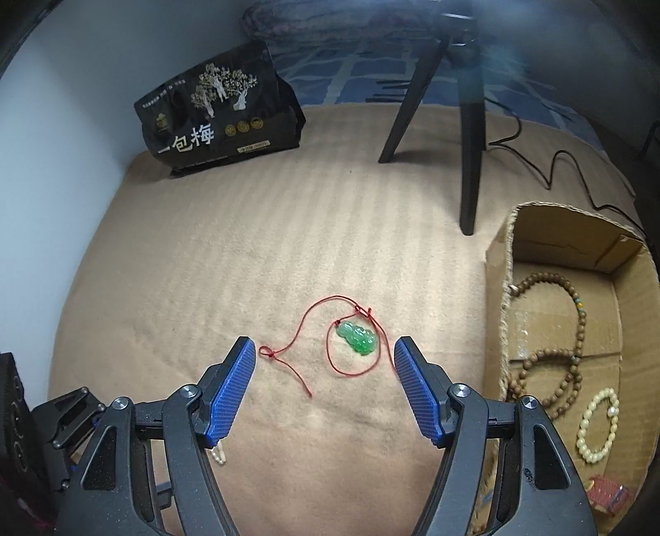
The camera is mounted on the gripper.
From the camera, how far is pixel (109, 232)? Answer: 14.0in
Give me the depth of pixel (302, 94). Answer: 15.8in
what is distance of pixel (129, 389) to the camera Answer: 7.8in
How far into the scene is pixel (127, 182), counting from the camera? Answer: 16.5in
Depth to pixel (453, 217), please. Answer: 7.9in
